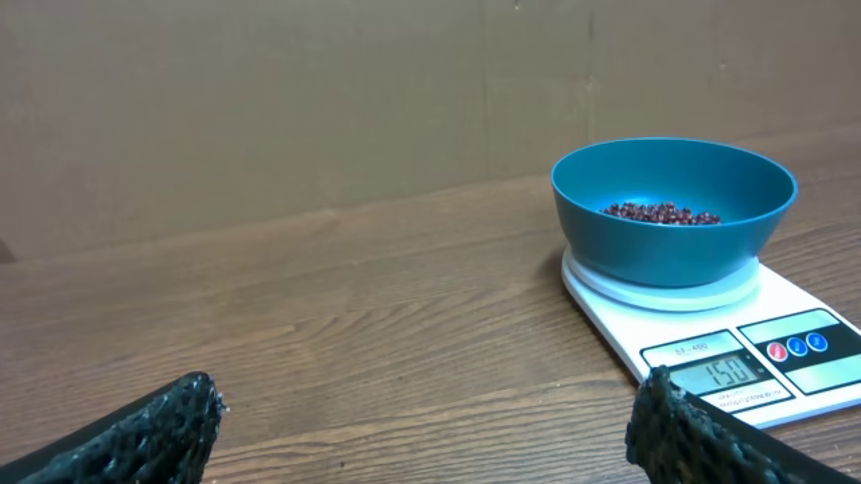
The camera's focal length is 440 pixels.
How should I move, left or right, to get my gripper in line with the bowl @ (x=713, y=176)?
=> right
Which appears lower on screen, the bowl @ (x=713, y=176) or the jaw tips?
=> the jaw tips
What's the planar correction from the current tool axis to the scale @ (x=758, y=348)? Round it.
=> right: 21 cm; down: 11 cm
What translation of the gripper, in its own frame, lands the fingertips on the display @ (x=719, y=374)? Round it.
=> right: 18 cm; down: 12 cm; forward: 14 cm
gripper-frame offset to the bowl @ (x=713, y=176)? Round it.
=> right: 24 cm; down: 4 cm; forward: 29 cm
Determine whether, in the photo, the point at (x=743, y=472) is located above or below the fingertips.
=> below
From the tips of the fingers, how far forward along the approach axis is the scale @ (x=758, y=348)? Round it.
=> approximately 15 cm
